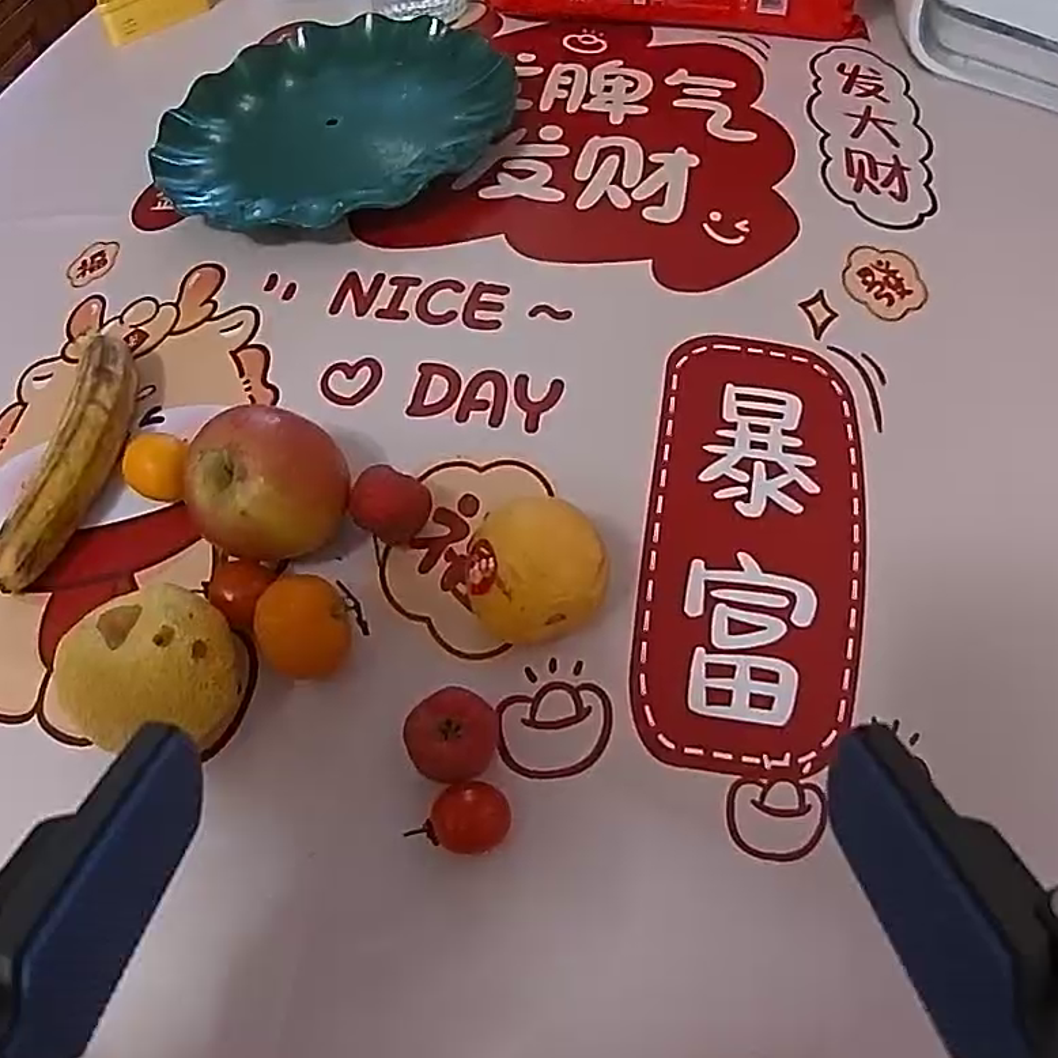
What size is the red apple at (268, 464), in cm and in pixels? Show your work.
Physical span ≈ 6.1 cm
Edge pixels: (253, 559), (277, 408)
Span in the image = √((277 − 253)² + (559 − 408)²) = 153 px
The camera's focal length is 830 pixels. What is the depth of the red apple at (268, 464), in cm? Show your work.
Distance from the camera = focal length × physical span / span in the image = 830 × 6.1 / 153 = 33.1 cm
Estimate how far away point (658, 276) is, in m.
0.42
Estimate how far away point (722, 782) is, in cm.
29.5
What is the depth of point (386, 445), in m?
0.38
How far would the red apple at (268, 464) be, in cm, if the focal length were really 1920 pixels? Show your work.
Distance from the camera = focal length × physical span / span in the image = 1920 × 6.1 / 153 = 76.5 cm
